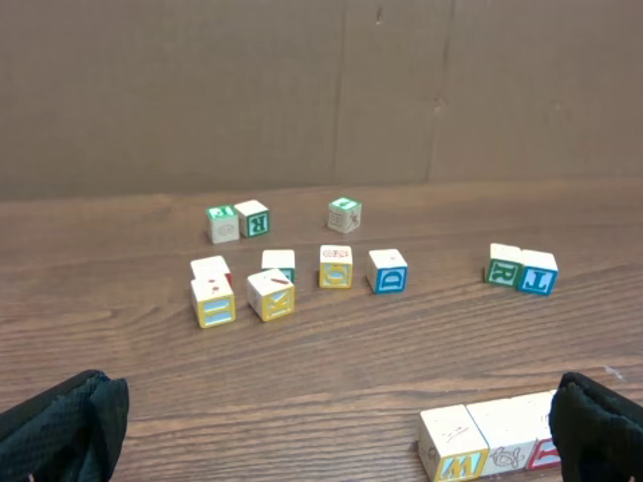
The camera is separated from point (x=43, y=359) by 32.7 centimeters.
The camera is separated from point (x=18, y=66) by 51.8 centimeters.
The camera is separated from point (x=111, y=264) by 44.4 centimeters.
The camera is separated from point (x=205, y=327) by 36.6 centimeters.
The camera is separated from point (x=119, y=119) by 56.4 centimeters.
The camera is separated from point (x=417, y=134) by 63.8 centimeters.
